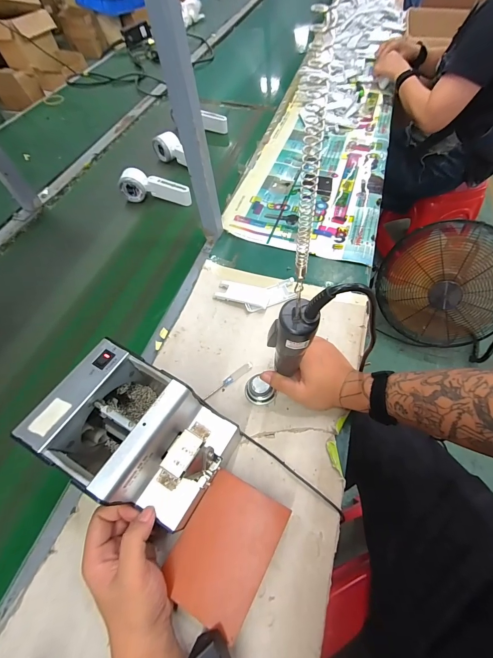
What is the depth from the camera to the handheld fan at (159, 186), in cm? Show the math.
Edges: (118, 179), (190, 205)
Real size across the line of sight ≈ 18.4 cm
Apparent size = √((190 - 118)² + (205 - 179)²) = 77 px
Focal length ≈ 300 px
Depth = focal length × real size / apparent size = 300 × 18.4 / 77 = 71.7 cm
